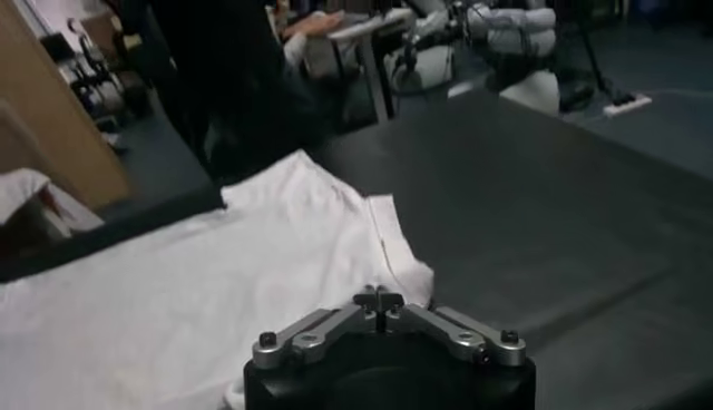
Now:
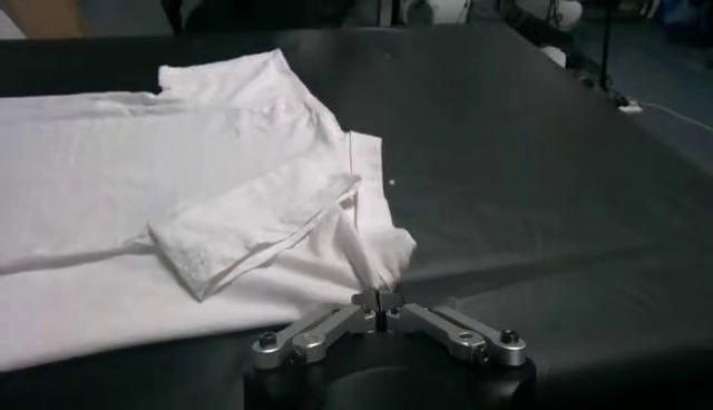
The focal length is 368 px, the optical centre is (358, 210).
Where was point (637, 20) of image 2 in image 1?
[614, 21]
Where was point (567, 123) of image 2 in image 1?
[563, 167]
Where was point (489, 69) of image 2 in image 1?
[479, 136]
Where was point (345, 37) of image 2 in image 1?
[347, 144]
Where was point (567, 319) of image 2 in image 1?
[614, 365]
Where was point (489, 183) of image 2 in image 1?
[506, 247]
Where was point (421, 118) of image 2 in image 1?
[431, 202]
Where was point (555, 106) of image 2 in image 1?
[547, 154]
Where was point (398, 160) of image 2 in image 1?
[420, 249]
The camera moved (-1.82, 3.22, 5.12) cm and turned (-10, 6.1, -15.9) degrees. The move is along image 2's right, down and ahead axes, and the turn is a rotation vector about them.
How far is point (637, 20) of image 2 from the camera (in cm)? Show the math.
Match in image 1: (614, 21)
Lens distortion: small
Without the rotation = (614, 21) rotated by (10, -6.1, 15.9) degrees = (630, 28)
Parallax in y = 28 - 20 = 8 px, too small to triangulate
Depth by eye: about 294.8 cm
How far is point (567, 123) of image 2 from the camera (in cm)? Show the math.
Match in image 1: (563, 167)
Lens distortion: small
Without the rotation = (563, 167) rotated by (10, -6.1, 15.9) degrees = (531, 157)
Parallax in x = 531 - 567 = -36 px
Pixels from centre = 531 - 358 = 173 px
Depth = (focal length * move right - pixels from centre * move ahead) / parallax = (368 * (-1.82) - 173 * 5.12) / (-36) = (-669.76 - 885.76) / (-36) = -1555.52 / (-36) = 43.2 cm
